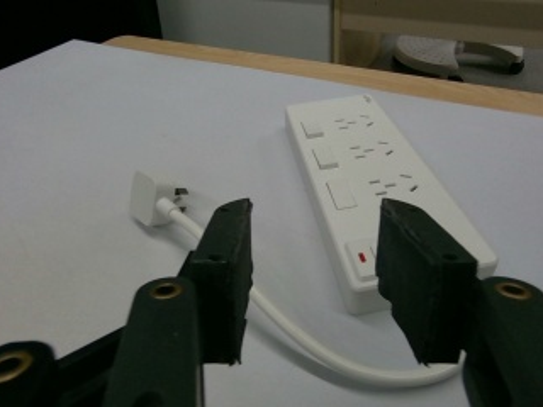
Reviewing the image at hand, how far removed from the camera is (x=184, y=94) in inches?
17.58

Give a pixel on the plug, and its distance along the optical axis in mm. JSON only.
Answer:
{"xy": [151, 197], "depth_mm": 262}

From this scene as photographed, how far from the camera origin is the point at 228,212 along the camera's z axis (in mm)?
96

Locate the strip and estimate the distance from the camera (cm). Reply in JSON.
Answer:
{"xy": [363, 170], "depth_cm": 26.8}

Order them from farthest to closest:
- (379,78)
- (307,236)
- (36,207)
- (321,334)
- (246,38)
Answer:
(246,38)
(379,78)
(36,207)
(307,236)
(321,334)

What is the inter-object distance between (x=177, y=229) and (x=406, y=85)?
343mm

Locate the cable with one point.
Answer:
(289, 331)

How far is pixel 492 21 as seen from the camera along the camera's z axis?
118.4 centimetres

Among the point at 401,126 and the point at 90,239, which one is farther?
the point at 401,126

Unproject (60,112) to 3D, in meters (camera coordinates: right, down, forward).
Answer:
(-0.249, -0.107, 0.441)

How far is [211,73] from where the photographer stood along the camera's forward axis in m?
0.485

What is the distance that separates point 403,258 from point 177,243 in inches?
8.12

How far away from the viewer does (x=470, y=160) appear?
30.3cm

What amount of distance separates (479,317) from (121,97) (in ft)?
1.558

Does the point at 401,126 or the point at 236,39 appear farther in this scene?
the point at 236,39

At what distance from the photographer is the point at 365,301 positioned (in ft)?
0.662

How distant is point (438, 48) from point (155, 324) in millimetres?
1985

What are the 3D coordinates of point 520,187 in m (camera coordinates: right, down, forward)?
(0.190, -0.012, 0.274)

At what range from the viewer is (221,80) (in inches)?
18.38

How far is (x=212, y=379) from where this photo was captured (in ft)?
0.629
